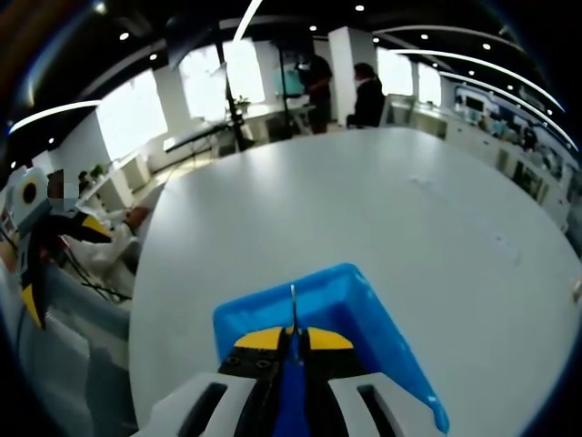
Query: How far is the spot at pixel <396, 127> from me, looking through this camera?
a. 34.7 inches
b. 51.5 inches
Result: b
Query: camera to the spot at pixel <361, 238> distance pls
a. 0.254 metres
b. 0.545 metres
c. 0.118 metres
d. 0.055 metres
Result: a
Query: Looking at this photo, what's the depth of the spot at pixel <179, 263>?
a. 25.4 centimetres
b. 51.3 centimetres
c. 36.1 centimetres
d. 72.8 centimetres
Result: a
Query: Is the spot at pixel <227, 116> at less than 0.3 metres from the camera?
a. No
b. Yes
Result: a
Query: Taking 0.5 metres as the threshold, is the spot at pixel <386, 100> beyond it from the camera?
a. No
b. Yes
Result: b
